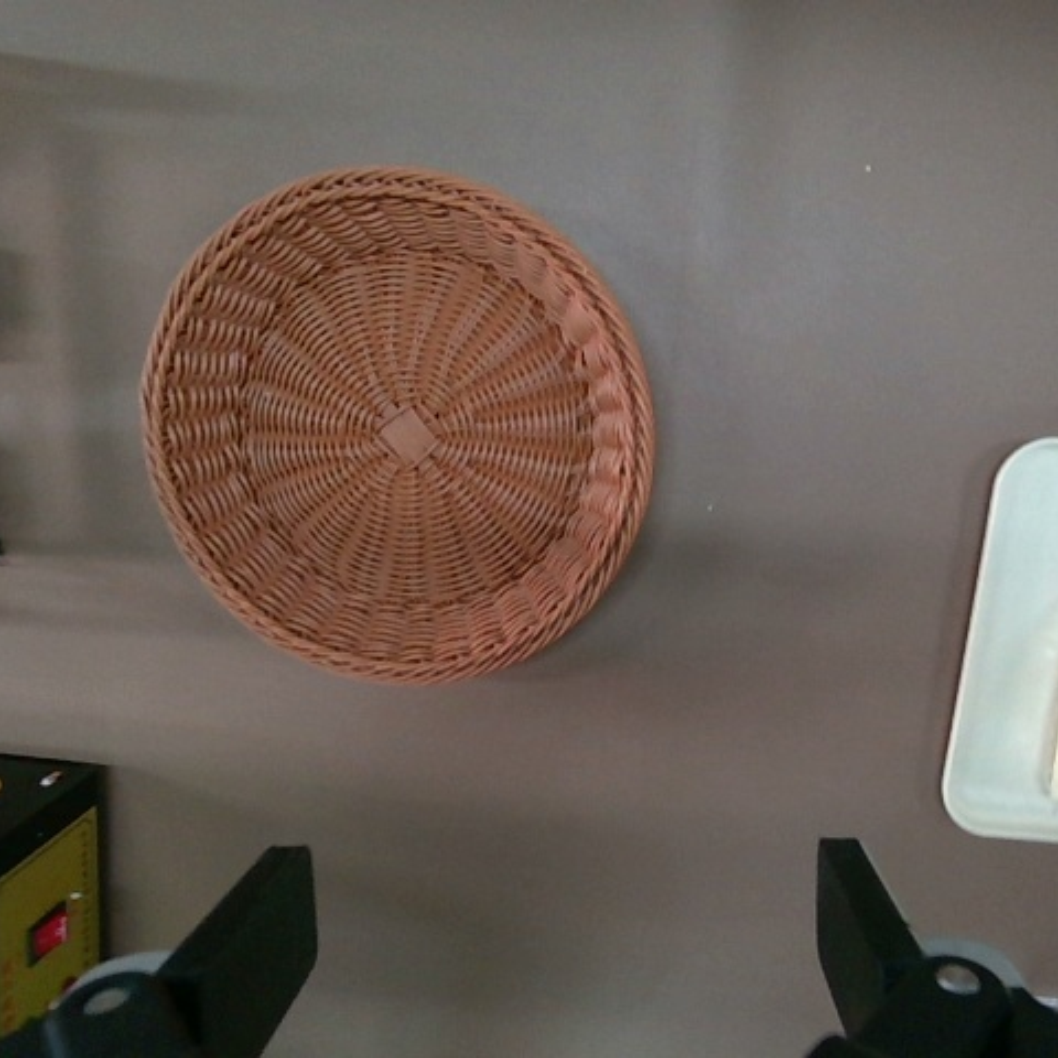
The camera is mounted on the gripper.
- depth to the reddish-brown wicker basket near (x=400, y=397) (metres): 0.525
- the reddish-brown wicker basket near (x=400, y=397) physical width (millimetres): 291
